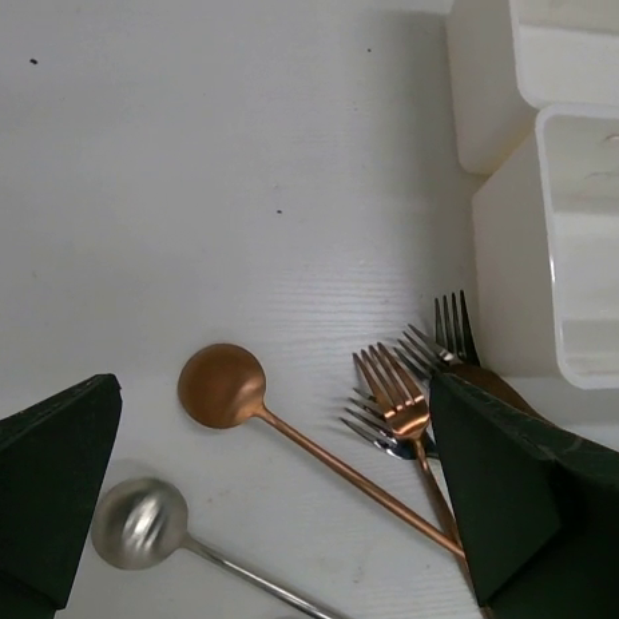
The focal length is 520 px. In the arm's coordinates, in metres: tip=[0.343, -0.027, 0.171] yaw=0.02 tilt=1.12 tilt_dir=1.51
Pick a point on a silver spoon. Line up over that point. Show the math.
Silver spoon: at (141, 522)
Where the gripper would land: (241, 414)
Gap right in the image ≈ -0.050 m
Gap up in the image ≈ -0.054 m
Image right, in the arm's axes = (cos(yaw), sin(yaw)) = (cos(0.02), sin(0.02)) = (1.000, 0.020)
Image up, in the arm's axes = (-sin(yaw), cos(yaw)) = (-0.020, 1.000)
Move = gap right · image right + gap up · image up = -0.050 · (1.000, 0.020) + (-0.054) · (-0.020, 1.000) = (-0.049, -0.055) m
Goal = tip + move = (0.343, -0.027) + (-0.049, -0.055) = (0.294, -0.082) m
Distance to move = √((-0.049)² + (-0.055)²) = 0.074 m
Lined up before the move (within 0.02 m)? 0.074 ≥ 0.02, so no
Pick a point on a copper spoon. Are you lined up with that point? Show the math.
Copper spoon: at (223, 385)
Where the gripper would land: (241, 414)
Gap right in the image ≈ -0.010 m
Gap up in the image ≈ 0.016 m
Image right, in the arm's axes = (cos(yaw), sin(yaw)) = (cos(0.02), sin(0.02)) = (1.000, 0.020)
Image up, in the arm's axes = (-sin(yaw), cos(yaw)) = (-0.020, 1.000)
Move = gap right · image right + gap up · image up = -0.010 · (1.000, 0.020) + 0.016 · (-0.020, 1.000) = (-0.010, 0.016) m
Goal = tip + move = (0.343, -0.027) + (-0.010, 0.016) = (0.333, -0.011) m
Distance to move = √((-0.010)² + 0.016²) = 0.019 m
Lined up (within 0.02 m)? 0.019 < 0.02, so yes
